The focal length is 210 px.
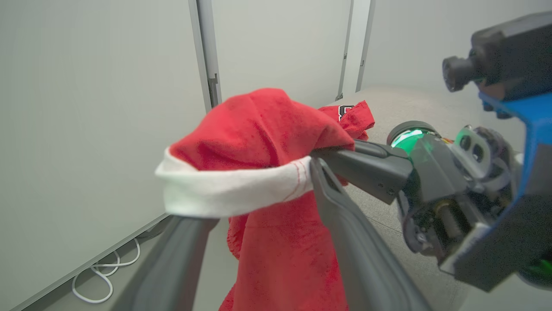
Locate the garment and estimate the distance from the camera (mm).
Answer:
(280, 258), 134 mm

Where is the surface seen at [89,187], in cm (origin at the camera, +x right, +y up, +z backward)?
(-48.6, -9.8, -53.2)

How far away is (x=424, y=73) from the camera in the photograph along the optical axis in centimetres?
108.3

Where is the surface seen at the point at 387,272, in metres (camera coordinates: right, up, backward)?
(0.029, -0.031, -0.052)

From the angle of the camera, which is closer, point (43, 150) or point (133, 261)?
point (43, 150)

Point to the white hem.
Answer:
(233,190)

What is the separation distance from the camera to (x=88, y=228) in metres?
0.56

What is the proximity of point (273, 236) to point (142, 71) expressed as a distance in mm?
608

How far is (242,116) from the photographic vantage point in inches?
3.86

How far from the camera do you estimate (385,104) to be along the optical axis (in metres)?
0.83

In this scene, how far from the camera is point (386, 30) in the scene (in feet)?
3.76

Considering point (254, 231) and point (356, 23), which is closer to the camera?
point (254, 231)

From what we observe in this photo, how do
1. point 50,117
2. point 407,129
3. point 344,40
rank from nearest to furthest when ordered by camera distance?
point 407,129 < point 50,117 < point 344,40

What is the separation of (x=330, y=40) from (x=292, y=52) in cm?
37.3

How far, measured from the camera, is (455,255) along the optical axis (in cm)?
8.8

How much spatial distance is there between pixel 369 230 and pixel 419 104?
3.233ft

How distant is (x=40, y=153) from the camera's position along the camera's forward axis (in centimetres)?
43.8

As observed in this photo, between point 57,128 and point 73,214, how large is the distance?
0.747ft

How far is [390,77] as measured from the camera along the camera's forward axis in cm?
122.0
